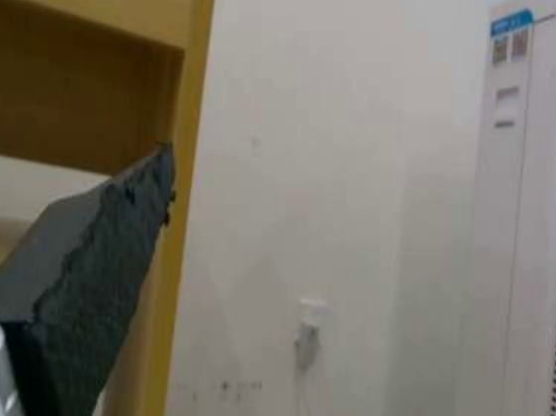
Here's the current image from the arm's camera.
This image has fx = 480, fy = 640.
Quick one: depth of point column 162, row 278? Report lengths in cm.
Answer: 52.5
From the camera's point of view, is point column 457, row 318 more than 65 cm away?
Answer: Yes.
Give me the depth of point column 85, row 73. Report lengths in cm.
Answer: 80.9
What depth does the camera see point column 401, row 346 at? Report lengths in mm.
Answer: 1535
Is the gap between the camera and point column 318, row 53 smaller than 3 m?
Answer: Yes.
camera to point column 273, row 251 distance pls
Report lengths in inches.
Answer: 53.3
